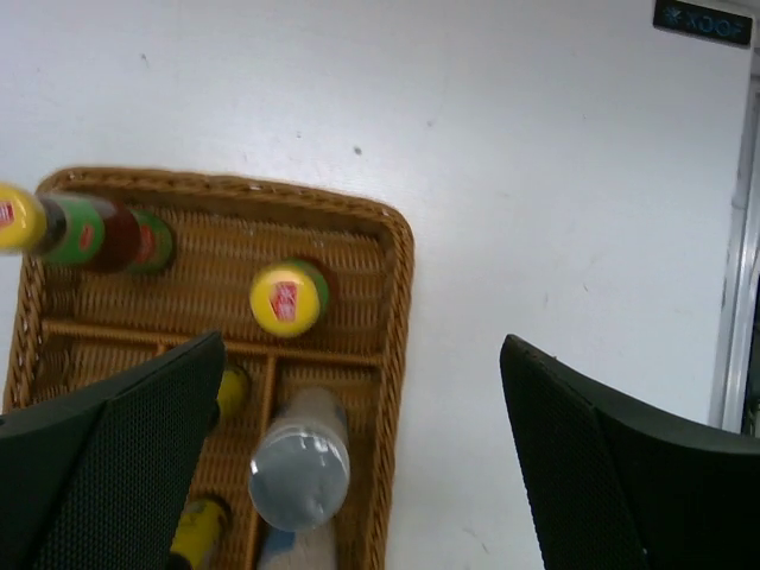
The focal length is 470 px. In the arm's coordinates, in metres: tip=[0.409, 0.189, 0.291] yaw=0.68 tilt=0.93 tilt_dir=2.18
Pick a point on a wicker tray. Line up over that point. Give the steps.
Wicker tray: pixel (86, 327)
Going straight down, the gripper lands at: (344, 321)
Offset right in the image ≈ -0.197 m
Offset up in the image ≈ -0.003 m
Image right, in the arm's axes = (cos(yaw), sin(yaw)) = (cos(0.68), sin(0.68)) = (0.778, 0.629)
Image up, in the arm's axes = (-sin(yaw), cos(yaw)) = (-0.629, 0.778)
Move = offset right × image right + offset up × image up = -0.197 × (0.778, 0.629) + (-0.003) × (-0.629, 0.778) = (-0.151, -0.126) m
Goal = tip + move = (0.409, 0.189) + (-0.151, -0.126) = (0.258, 0.063) m
Distance to move = √((-0.151)² + (-0.126)²) = 0.197 m
Lined up before moving (within 0.02 m)? 0.197 ≥ 0.02, so no
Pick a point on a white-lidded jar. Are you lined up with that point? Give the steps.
White-lidded jar: pixel (299, 475)
Going straight down, the gripper lands at: (344, 321)
Offset right in the image ≈ -0.028 m
Offset up in the image ≈ -0.084 m
Image right, in the arm's axes = (cos(yaw), sin(yaw)) = (cos(0.68), sin(0.68)) = (0.778, 0.629)
Image up, in the arm's axes = (-sin(yaw), cos(yaw)) = (-0.629, 0.778)
Move = offset right × image right + offset up × image up = -0.028 × (0.778, 0.629) + (-0.084) × (-0.629, 0.778) = (0.031, -0.083) m
Goal = tip + move = (0.409, 0.189) + (0.031, -0.083) = (0.440, 0.106) m
Distance to move = √(0.031² + (-0.083)²) = 0.089 m
Lined up (within 0.02 m)? 0.089 ≥ 0.02, so no
